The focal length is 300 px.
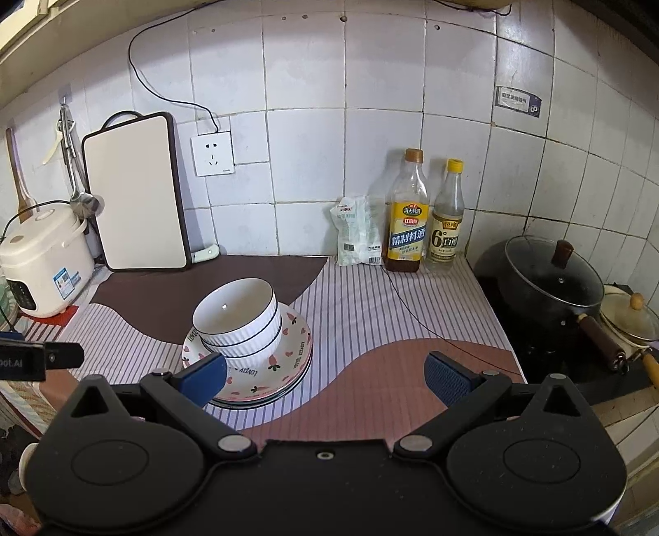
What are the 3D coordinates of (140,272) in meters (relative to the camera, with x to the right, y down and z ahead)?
(-0.448, -0.029, 0.651)

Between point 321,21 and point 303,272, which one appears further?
point 303,272

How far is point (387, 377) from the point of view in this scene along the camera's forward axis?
0.42 m

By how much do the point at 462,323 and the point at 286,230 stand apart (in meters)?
0.41

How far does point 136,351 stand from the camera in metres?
0.46

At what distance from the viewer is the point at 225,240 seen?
68.1 cm

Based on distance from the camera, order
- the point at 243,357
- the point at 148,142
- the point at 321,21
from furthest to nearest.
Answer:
1. the point at 148,142
2. the point at 321,21
3. the point at 243,357

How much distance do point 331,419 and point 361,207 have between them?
414 mm

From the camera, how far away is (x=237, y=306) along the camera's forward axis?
407mm

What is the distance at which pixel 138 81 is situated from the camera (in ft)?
1.46

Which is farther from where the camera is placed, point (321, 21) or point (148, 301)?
point (148, 301)

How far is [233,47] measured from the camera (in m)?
0.42

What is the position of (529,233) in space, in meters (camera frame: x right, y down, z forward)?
(0.505, -0.124, 0.622)

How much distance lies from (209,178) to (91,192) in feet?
1.06

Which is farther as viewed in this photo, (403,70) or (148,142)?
(148,142)

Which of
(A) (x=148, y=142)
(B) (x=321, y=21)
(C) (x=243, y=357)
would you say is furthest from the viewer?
(A) (x=148, y=142)

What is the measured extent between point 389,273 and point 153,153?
562 mm

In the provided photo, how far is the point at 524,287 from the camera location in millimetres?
453

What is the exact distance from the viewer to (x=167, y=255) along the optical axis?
0.63m

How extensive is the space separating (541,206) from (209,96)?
2.522 feet

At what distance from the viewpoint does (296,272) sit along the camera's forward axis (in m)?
0.64

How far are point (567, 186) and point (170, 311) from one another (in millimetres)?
931

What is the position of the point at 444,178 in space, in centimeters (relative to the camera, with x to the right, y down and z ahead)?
(24.7, -21.5, 56.5)
